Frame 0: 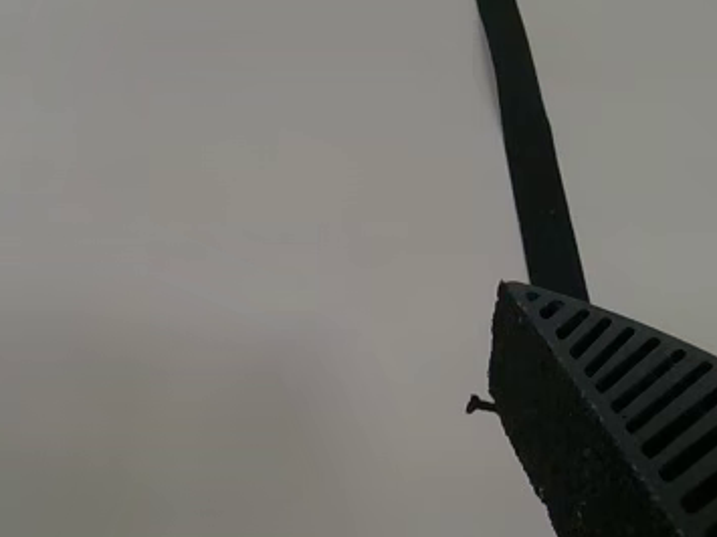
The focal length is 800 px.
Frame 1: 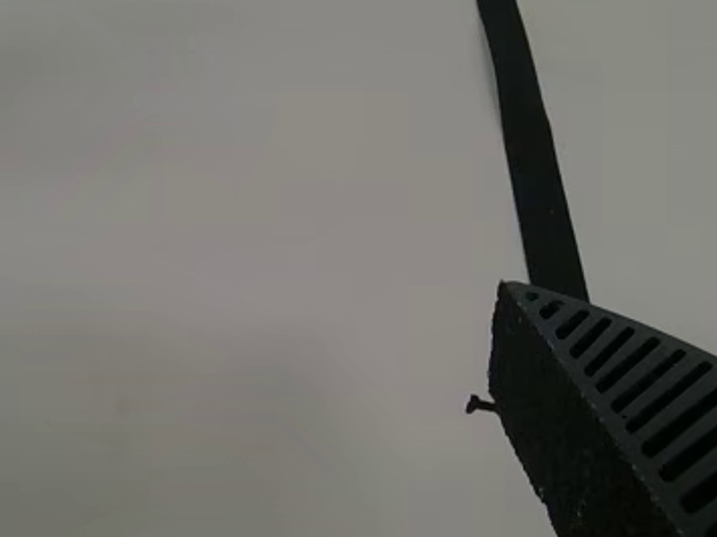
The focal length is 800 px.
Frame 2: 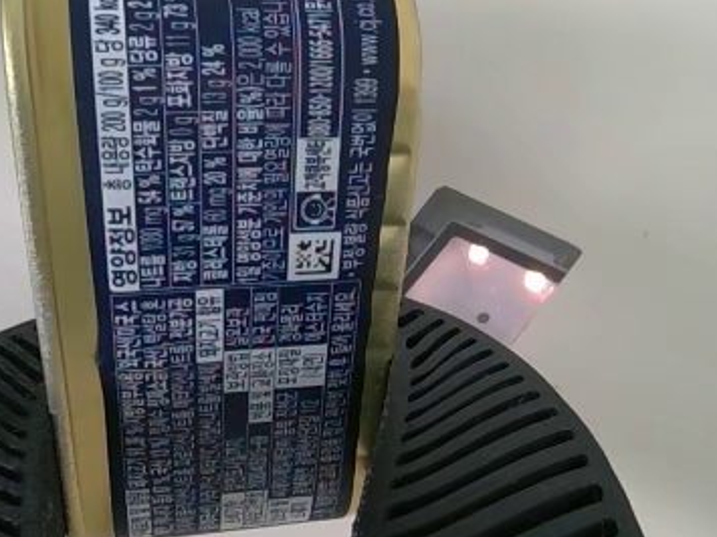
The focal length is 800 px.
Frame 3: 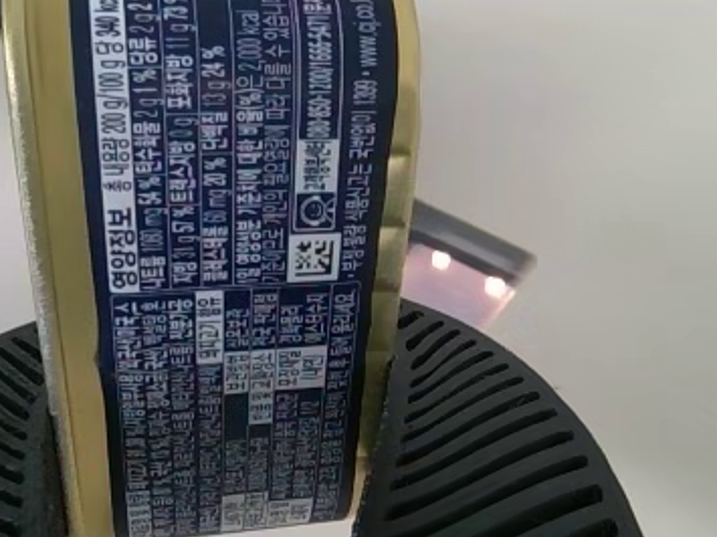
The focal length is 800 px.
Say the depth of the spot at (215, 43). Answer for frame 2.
8.3 centimetres

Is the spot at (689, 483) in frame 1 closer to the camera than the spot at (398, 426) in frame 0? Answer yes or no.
yes

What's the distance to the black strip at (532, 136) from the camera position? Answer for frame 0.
42.5 centimetres

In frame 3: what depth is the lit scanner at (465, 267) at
30.4 centimetres

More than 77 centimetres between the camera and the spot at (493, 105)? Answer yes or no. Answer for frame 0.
no

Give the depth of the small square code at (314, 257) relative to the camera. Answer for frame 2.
9.5 centimetres

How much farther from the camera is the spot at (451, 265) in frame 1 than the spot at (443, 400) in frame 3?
26.6 centimetres

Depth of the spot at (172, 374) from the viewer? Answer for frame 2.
9.5 centimetres

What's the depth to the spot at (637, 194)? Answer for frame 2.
29.5 centimetres

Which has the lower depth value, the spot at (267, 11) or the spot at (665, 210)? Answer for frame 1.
the spot at (665, 210)

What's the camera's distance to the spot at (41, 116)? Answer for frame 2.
8.0 centimetres

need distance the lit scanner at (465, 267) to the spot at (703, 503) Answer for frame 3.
11.3 centimetres

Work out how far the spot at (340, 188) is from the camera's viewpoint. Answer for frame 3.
9.3 centimetres

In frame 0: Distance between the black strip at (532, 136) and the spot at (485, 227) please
7.1 centimetres

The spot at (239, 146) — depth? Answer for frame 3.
8.8 centimetres

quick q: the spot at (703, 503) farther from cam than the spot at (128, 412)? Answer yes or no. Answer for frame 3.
yes

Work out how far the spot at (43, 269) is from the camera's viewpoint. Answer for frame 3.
8.5 centimetres

